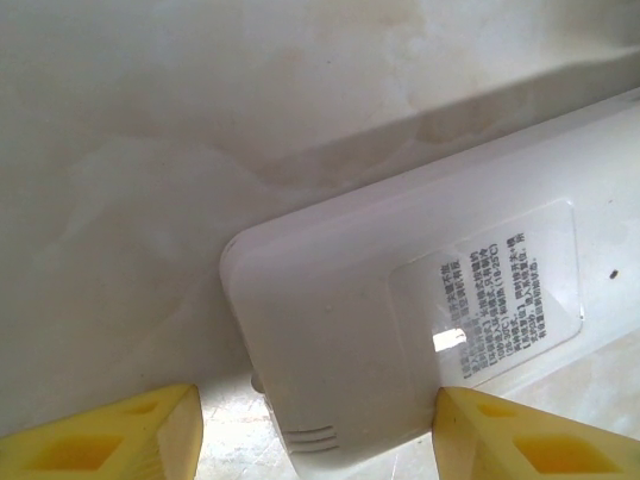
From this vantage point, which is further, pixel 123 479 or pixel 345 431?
pixel 345 431

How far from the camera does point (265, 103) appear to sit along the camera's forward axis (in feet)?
0.283

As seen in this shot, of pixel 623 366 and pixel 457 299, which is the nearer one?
pixel 457 299

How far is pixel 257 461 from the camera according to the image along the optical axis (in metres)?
0.102

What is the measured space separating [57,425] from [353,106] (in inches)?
2.96

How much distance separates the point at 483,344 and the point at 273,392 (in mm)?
42

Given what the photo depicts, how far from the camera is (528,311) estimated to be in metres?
0.094

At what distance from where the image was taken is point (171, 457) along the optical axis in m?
0.076

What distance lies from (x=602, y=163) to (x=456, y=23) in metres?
0.041

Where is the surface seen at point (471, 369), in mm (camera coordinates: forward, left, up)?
(93, -30, -26)

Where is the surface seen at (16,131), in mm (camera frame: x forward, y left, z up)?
(74, 49, 18)

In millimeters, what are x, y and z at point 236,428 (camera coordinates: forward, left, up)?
(98, 18, -40)

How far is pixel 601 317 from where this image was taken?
0.332 feet

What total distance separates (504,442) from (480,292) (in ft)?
0.094

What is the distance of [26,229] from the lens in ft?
0.255

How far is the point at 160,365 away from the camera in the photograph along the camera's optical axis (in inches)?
3.55

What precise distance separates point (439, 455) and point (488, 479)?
2.5cm

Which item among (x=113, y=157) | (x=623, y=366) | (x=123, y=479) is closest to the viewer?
(x=123, y=479)

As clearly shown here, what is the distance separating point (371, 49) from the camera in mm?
90

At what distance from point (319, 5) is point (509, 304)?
67mm

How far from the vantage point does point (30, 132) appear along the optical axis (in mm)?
75

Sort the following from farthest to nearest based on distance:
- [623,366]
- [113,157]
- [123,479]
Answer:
1. [623,366]
2. [113,157]
3. [123,479]
